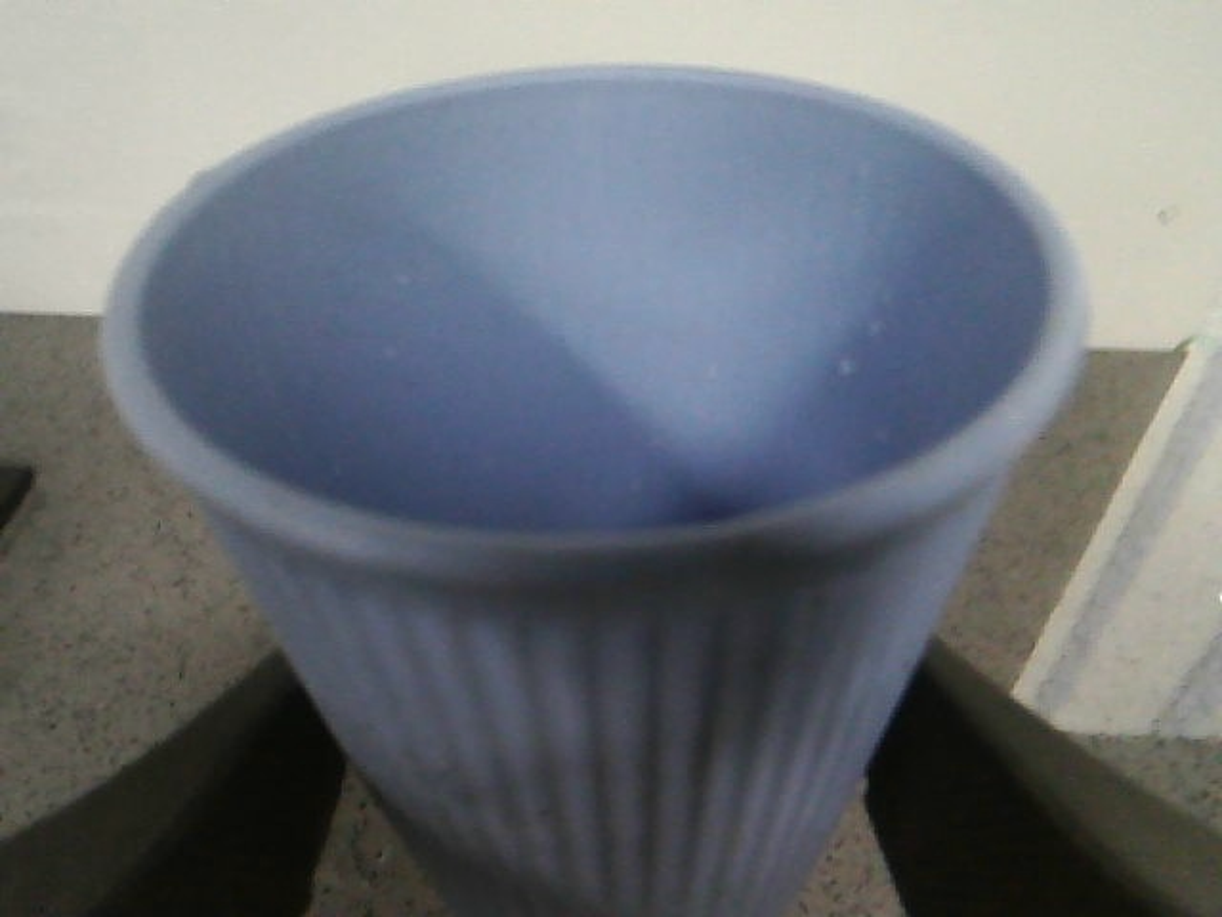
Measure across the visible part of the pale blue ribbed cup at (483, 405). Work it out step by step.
Physical span ≈ 7.3 cm
Opposite edges: (151, 227), (925, 642)
Span in the image = √((925 − 151)² + (642 − 227)²) = 878 px
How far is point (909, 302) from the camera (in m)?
0.095
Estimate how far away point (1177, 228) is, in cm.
38.3
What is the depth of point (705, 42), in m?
0.344
